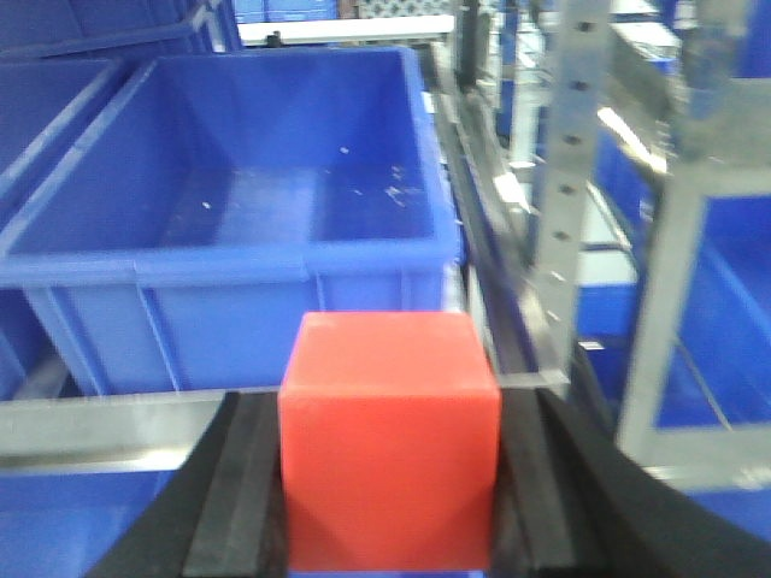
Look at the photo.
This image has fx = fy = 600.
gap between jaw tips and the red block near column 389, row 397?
Approx. 0.036 metres.
